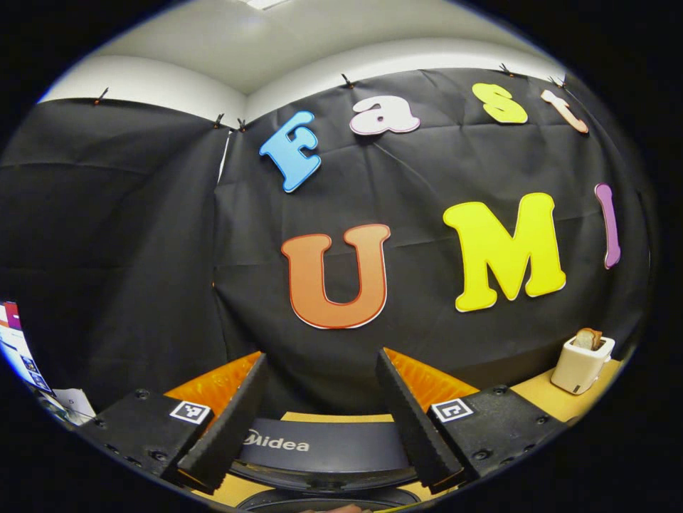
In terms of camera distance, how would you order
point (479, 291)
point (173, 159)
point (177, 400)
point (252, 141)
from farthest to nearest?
1. point (252, 141)
2. point (173, 159)
3. point (479, 291)
4. point (177, 400)

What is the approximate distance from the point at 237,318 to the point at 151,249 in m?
0.378

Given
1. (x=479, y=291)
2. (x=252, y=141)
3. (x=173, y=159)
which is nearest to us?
(x=479, y=291)

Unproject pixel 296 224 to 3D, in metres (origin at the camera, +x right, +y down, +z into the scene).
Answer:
(-0.138, -0.111, 0.680)

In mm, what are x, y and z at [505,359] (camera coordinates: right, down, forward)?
(440, 302, 419)

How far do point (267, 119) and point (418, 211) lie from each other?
78.3 centimetres

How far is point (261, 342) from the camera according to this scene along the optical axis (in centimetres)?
61.3

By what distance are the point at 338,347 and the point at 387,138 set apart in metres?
0.690

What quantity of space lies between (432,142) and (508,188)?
255mm

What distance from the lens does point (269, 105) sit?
1.139 m

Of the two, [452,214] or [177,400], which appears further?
[452,214]

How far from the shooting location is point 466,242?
49.0 centimetres

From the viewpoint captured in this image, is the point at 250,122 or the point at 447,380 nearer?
the point at 447,380

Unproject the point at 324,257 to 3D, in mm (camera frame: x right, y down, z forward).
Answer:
(-49, 3, 629)

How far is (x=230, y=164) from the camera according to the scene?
776 mm

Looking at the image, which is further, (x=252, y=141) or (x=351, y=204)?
(x=252, y=141)

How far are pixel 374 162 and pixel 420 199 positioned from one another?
0.188 meters

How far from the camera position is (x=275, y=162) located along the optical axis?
2.419 ft

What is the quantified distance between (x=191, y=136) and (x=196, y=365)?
97.5 centimetres

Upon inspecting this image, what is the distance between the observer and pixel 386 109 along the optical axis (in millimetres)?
582

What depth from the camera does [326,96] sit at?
0.683 meters

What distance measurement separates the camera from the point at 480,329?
17.99 inches

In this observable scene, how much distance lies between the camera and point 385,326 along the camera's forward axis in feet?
1.755
